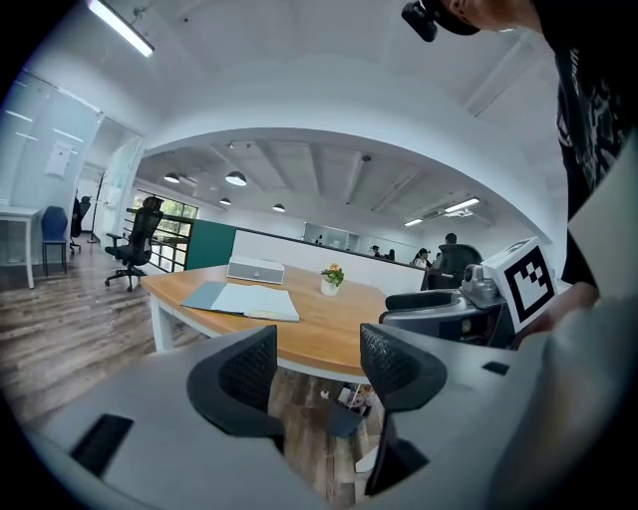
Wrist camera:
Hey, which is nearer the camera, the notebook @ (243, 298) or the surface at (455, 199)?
notebook @ (243, 298)
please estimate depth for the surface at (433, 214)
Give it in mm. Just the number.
4313
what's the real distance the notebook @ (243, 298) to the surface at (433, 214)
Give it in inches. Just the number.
229.5
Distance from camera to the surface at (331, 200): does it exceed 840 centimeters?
No.
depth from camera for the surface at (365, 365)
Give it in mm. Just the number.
81
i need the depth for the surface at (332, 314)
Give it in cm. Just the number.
49.7
